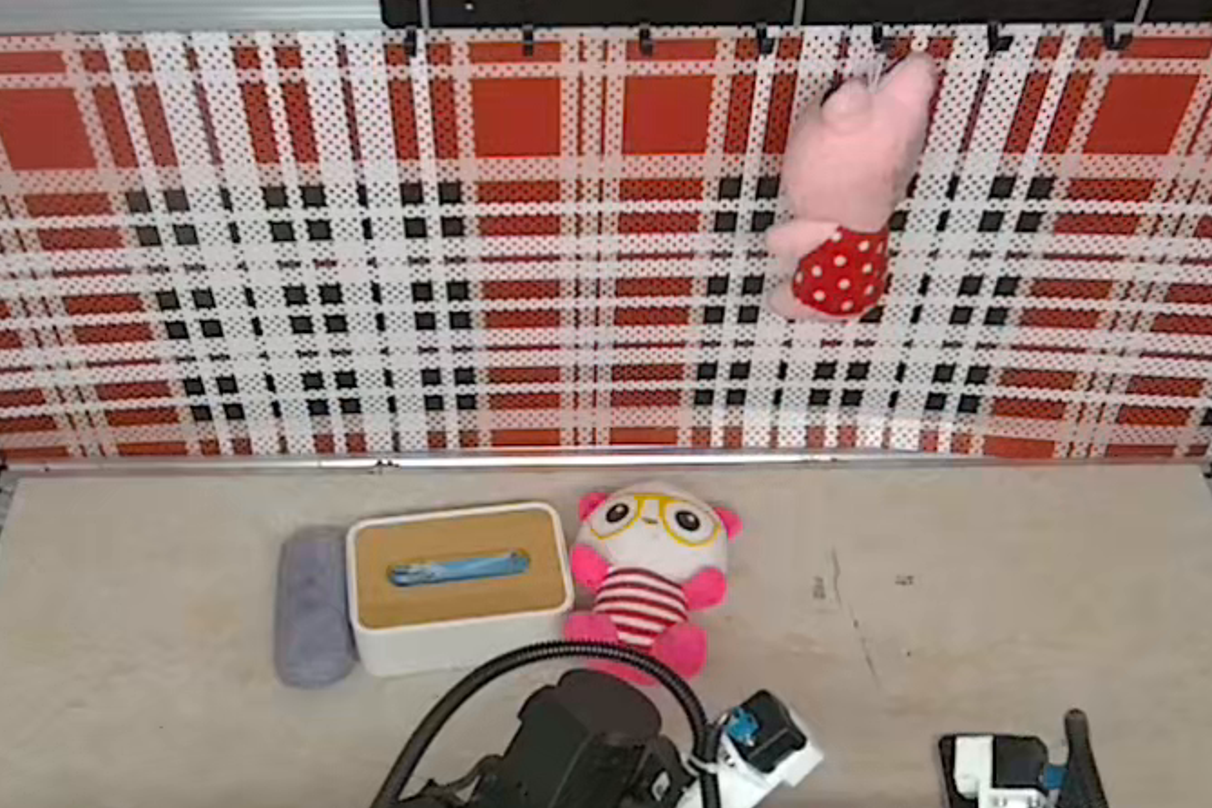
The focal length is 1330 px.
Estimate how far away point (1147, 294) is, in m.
1.144
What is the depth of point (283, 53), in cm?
96.6
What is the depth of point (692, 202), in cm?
107.6
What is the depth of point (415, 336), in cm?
118.7
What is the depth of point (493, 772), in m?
0.657
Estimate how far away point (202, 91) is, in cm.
98.5
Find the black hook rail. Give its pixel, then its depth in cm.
(884, 8), 89.0 cm
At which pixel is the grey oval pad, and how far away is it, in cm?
(316, 645), 107.3 cm
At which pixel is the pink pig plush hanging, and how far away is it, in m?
(832, 256), 0.994 m
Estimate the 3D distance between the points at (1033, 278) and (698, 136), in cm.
33.2
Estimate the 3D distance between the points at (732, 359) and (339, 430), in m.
0.378
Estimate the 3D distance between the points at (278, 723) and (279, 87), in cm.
48.6
